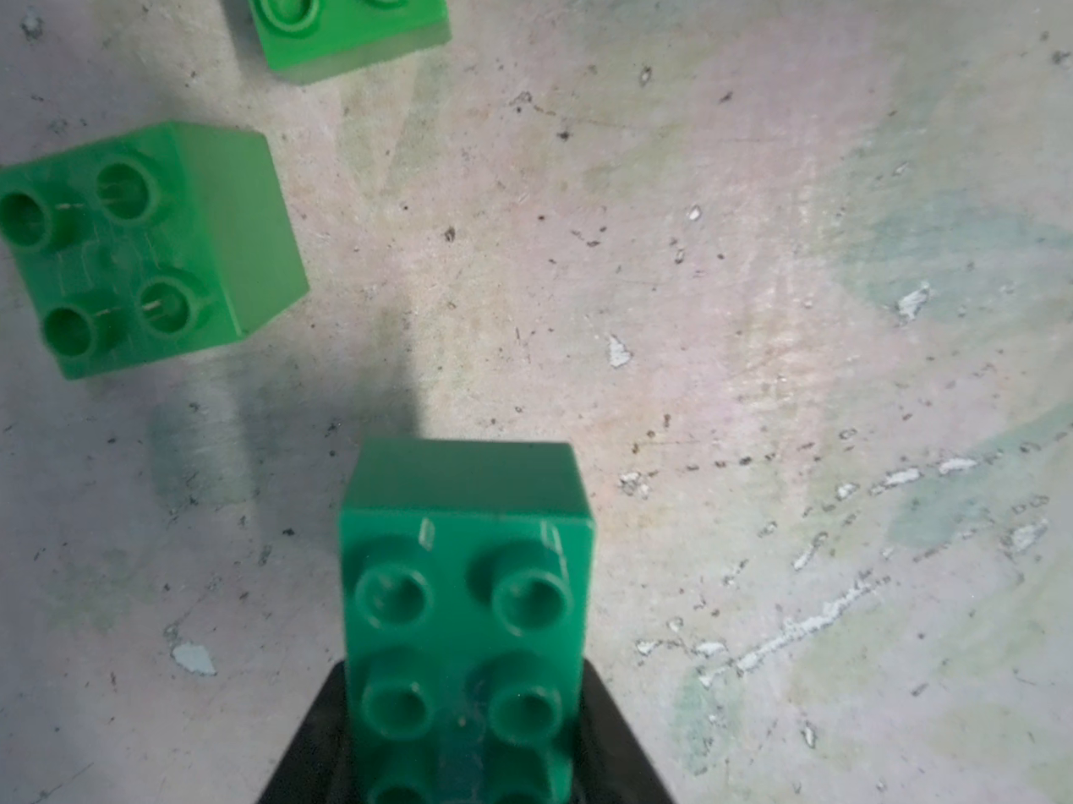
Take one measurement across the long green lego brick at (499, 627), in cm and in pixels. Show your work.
Actual size ≈ 3.1 cm
Edge pixels: (344, 627), (584, 627)
Size in the image = 584 - 344 = 240 px
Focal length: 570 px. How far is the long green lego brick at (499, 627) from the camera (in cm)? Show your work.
Depth = focal length * actual size / size in the image = 570 * 3.1 / 240 = 7.4 cm
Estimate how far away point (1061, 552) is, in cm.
13.5
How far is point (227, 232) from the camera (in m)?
0.089
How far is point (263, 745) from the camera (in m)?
0.160
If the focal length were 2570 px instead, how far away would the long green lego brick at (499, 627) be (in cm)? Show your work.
Depth = focal length * actual size / size in the image = 2570 * 3.1 / 240 = 33.2 cm
